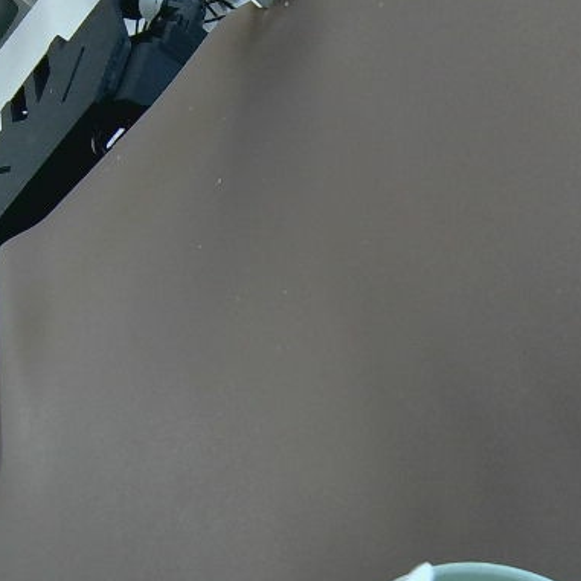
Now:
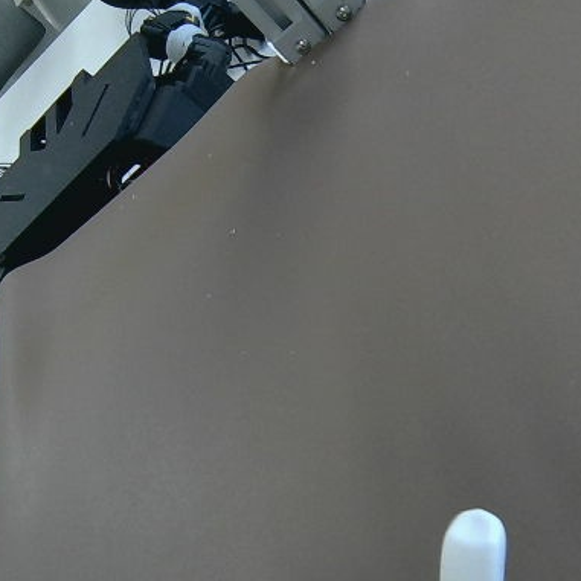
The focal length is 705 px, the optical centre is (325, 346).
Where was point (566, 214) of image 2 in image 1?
[544, 128]
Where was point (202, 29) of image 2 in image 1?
out of view
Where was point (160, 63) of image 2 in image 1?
[135, 23]
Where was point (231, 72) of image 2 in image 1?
[206, 26]
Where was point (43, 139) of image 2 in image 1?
[24, 110]
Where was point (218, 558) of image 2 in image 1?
[228, 496]
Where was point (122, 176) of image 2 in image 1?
[106, 140]
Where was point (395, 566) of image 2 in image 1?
[398, 484]
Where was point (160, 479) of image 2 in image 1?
[167, 427]
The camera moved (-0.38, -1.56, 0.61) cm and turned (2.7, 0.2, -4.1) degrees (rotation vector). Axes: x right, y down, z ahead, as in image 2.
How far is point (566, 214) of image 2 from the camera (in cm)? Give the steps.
Match in image 1: (544, 128)
Lens distortion: small
Corrected for the turn = (544, 128) rotated by (-2.7, -0.2, 4.1) degrees = (552, 180)
Shift in y = 180 - 214 = -34 px
Pixels from centre = 180 - 346 = -166 px
Depth = (focal length × move down - pixels from centre × move ahead) / shift = (705 × (-1.56) - (-166) × 0.61) / (-34) = (-1099.8 - (-101.26)) / (-34) = -998.54 / (-34) = 29.4 cm
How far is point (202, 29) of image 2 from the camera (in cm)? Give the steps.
Match in image 1: out of view, so can't triangulate
Depth ≈ 65.6 cm
